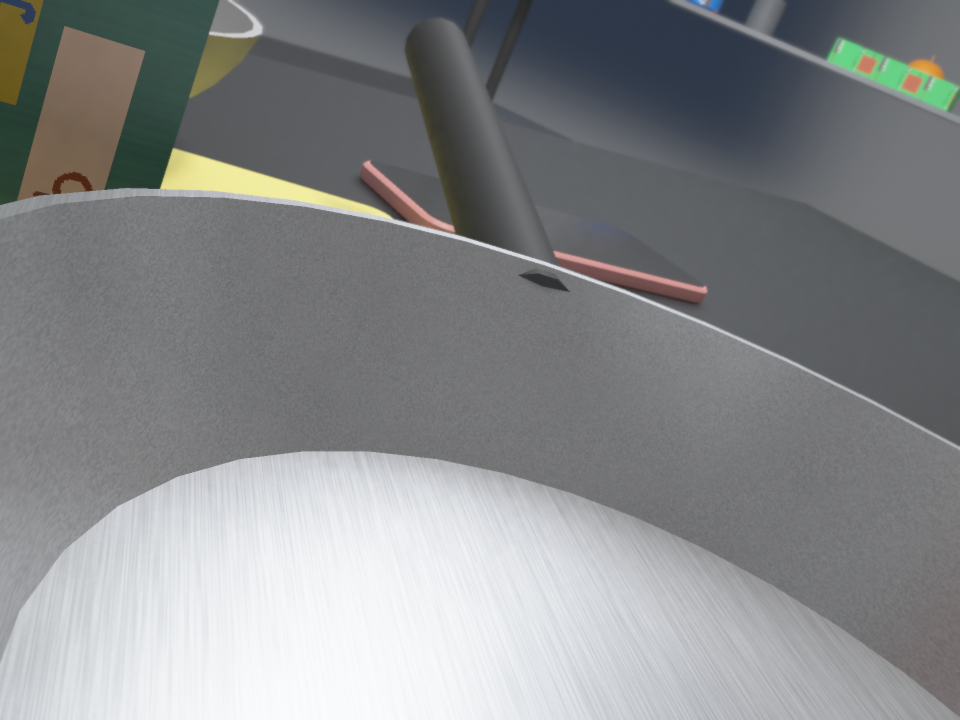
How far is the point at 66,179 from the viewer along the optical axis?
215mm

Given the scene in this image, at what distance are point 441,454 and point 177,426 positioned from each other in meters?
0.065

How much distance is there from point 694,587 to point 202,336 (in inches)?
4.36

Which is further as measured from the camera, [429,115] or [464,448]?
[429,115]

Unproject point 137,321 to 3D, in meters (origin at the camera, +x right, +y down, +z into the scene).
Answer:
(-0.056, -0.006, 0.187)

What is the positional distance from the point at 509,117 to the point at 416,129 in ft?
4.265

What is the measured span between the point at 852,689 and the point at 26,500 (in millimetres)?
155

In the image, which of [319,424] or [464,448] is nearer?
[319,424]

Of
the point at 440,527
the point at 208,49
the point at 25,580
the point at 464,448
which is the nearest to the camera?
the point at 25,580

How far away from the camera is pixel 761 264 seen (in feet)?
2.265

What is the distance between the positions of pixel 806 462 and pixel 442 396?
84 mm

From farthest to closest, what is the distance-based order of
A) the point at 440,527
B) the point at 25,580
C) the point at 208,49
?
the point at 208,49, the point at 440,527, the point at 25,580

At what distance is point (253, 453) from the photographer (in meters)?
0.212

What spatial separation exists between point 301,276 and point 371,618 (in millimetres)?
73

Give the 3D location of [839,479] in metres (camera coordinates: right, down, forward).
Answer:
(0.080, 0.027, 0.256)

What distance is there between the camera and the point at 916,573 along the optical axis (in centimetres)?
24.4

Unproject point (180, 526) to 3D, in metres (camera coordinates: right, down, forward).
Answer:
(-0.047, 0.026, 0.182)

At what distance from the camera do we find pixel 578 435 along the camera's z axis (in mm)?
256

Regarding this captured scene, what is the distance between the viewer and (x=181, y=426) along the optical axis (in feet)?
0.643

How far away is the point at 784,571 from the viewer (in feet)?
0.825

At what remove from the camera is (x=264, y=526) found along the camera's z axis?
0.191 metres

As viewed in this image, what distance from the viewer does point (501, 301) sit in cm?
25.2

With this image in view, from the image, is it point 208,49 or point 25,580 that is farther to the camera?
point 208,49
